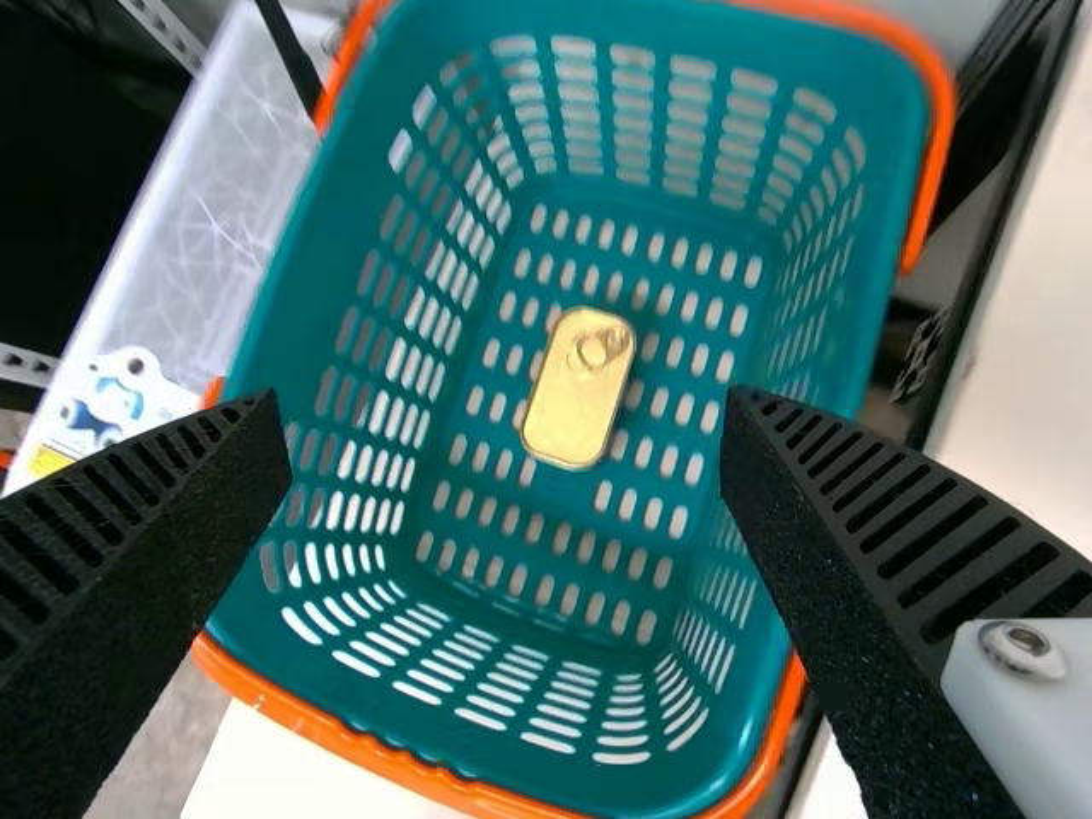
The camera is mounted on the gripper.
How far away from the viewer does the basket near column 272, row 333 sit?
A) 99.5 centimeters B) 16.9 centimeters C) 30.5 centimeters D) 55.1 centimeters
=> C)
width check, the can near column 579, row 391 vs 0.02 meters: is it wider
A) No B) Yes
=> B)
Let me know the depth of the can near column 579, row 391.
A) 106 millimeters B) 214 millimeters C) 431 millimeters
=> C)
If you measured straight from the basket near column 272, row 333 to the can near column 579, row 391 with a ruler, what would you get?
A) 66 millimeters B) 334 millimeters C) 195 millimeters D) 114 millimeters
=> C)
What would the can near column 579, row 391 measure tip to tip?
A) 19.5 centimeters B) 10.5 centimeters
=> B)
